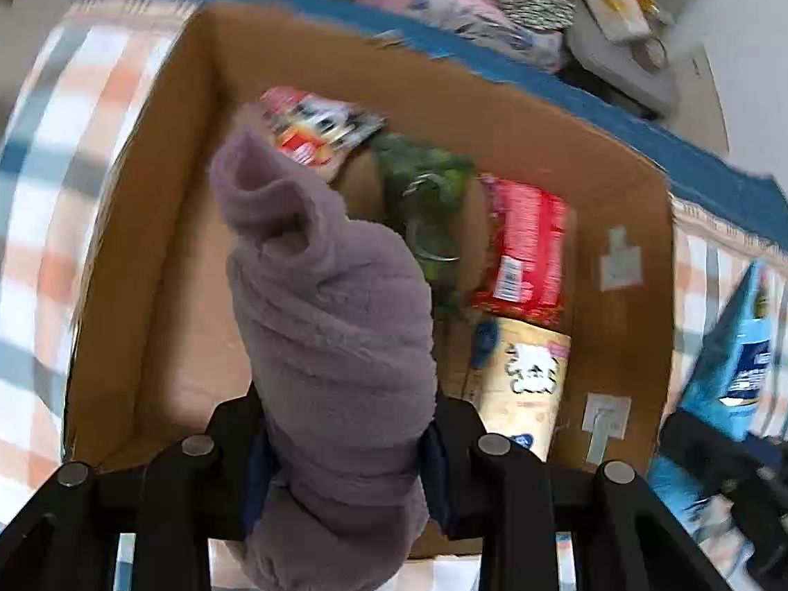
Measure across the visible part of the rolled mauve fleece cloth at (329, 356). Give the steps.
Actual span ≈ 4.0 cm
Endpoints: (249, 363), (433, 348)
Apparent span = √((433 − 249)² + (363 − 348)²) = 185 px
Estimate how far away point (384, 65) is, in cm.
22.1
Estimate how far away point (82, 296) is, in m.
0.150
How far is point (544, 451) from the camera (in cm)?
23.8
